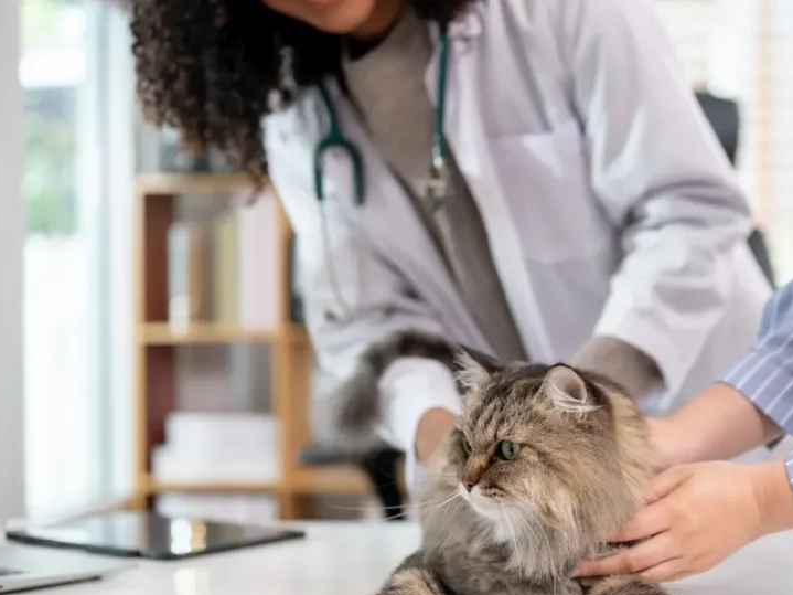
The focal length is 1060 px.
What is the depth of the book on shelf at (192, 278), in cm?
394.1
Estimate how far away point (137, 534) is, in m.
1.410
